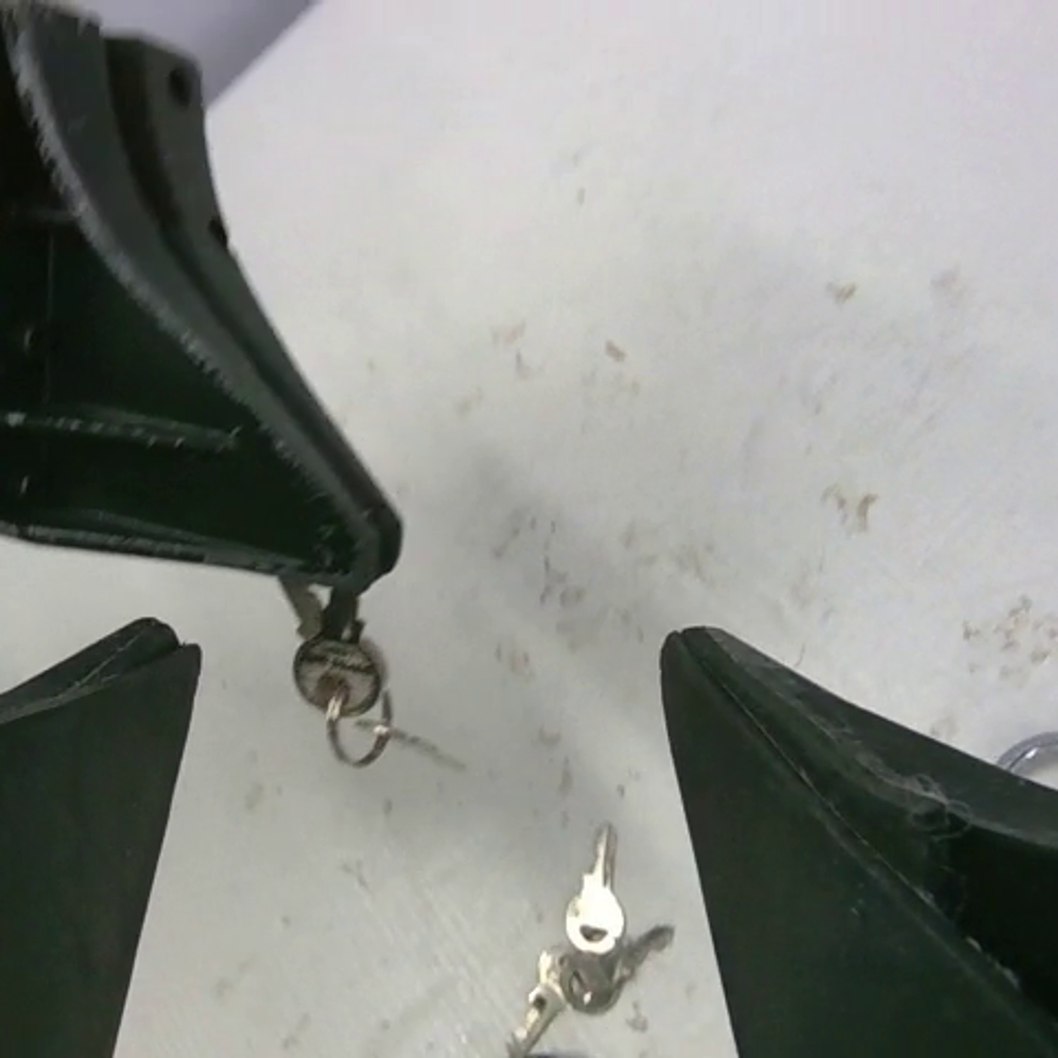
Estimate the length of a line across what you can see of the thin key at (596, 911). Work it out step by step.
Physical span ≈ 3.4 cm
Edges: (596, 843), (596, 953)
Span in the image = 953 - 843 = 110 px
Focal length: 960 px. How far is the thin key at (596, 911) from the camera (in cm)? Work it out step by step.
Depth = focal length × physical span / span in the image = 960 × 3.4 / 110 = 29.7 cm
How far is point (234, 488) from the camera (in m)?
0.185
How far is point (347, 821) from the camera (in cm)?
37.1
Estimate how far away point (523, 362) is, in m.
0.433
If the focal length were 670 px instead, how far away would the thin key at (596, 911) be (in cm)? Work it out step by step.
Depth = focal length × physical span / span in the image = 670 × 3.4 / 110 = 20.7 cm
